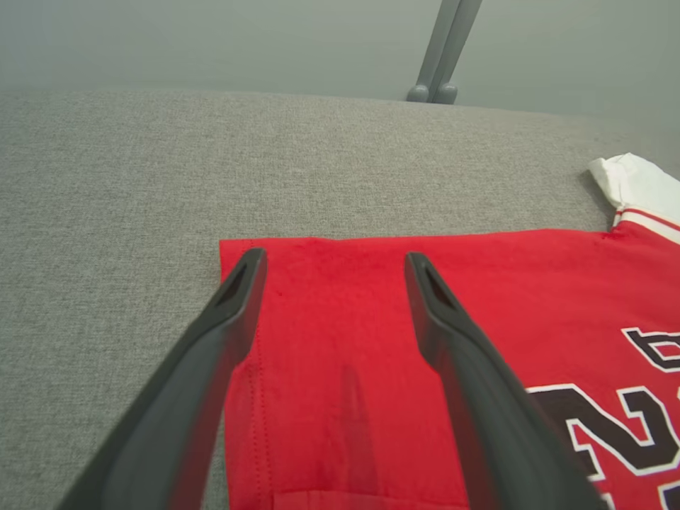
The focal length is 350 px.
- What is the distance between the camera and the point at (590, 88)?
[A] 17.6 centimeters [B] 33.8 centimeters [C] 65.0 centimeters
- C
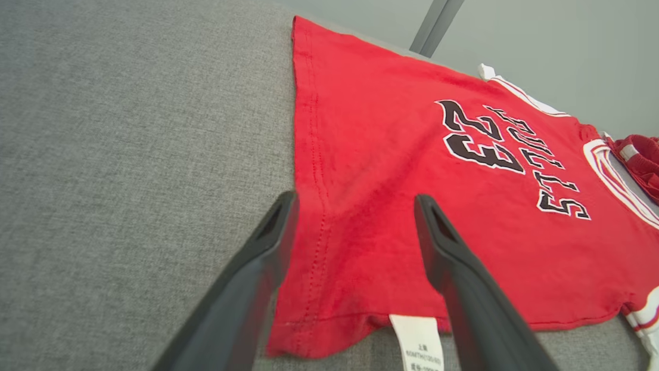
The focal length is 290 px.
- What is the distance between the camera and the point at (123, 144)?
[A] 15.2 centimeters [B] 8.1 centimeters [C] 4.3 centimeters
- A
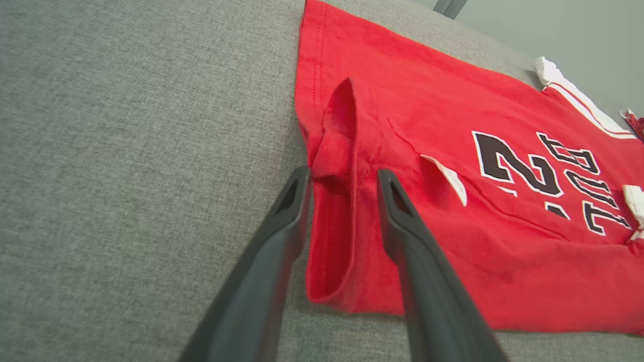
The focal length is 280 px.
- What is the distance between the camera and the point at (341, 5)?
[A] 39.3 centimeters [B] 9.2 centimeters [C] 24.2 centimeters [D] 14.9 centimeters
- C
